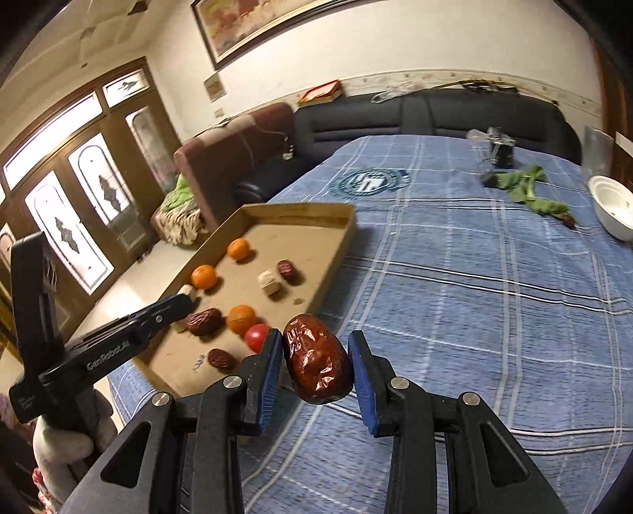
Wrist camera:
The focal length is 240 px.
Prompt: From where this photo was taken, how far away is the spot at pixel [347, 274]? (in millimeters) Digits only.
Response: 274

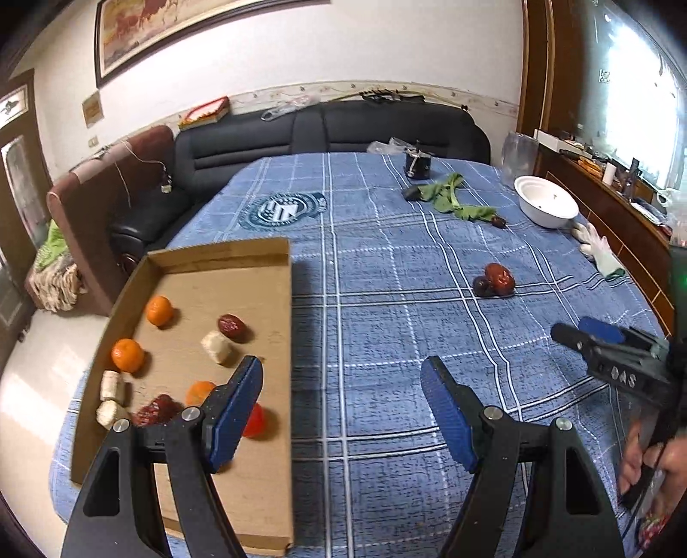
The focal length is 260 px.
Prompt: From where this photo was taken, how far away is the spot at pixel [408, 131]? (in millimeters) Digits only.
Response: 1137

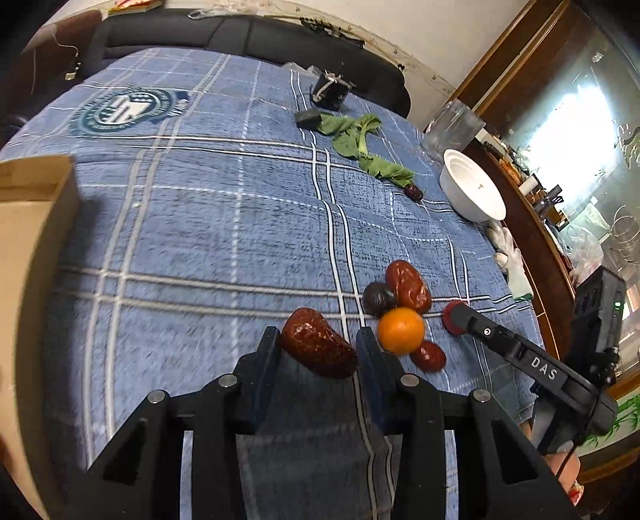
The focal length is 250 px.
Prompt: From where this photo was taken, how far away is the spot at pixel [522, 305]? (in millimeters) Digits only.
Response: 307

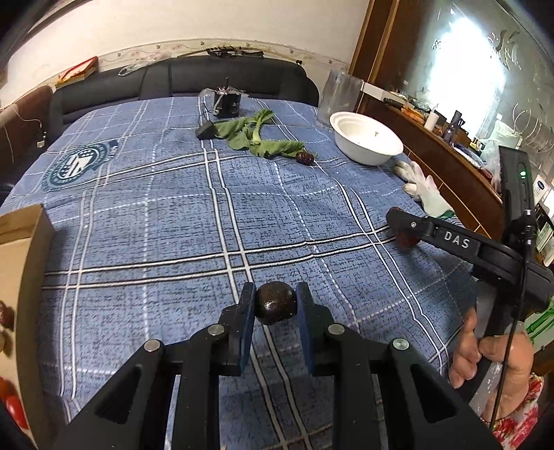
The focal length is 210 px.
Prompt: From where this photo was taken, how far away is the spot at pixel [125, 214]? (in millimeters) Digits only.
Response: 175

